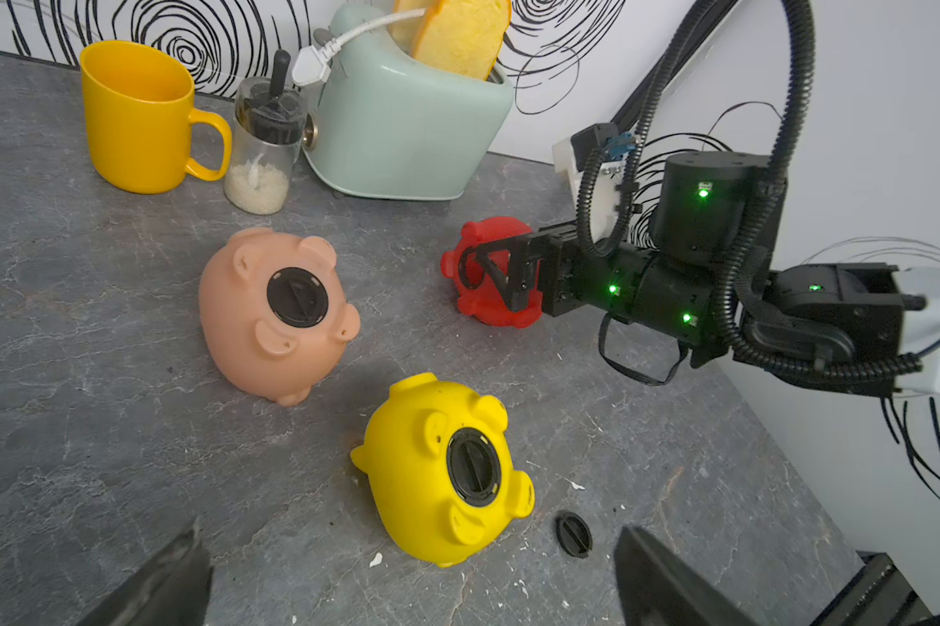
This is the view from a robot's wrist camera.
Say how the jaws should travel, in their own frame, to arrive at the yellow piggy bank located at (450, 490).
2.5 cm to the right; 13.2 cm down; 12.7 cm forward
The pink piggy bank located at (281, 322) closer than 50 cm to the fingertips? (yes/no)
yes
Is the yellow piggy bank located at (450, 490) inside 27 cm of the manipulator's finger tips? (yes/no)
yes
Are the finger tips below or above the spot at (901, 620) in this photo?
above
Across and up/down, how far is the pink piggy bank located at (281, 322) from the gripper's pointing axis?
8.4 cm to the left; 5.5 cm down
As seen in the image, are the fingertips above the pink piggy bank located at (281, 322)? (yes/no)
no
